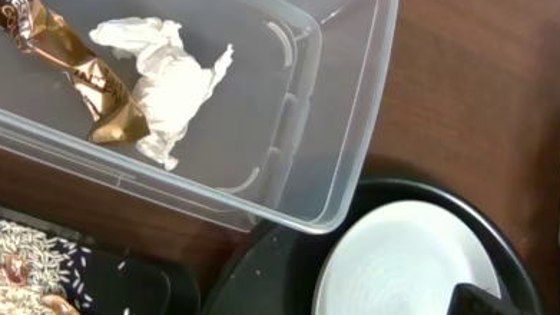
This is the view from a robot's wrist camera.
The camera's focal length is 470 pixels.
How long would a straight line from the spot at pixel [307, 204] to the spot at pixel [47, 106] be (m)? About 0.187 metres, straight-line.
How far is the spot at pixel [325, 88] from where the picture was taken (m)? About 0.356 metres.
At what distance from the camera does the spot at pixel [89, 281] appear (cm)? About 30.0 centimetres.
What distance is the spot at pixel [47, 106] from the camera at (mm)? 302 millimetres, roughly.
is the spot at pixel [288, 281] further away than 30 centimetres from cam yes
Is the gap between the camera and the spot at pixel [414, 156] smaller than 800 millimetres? yes
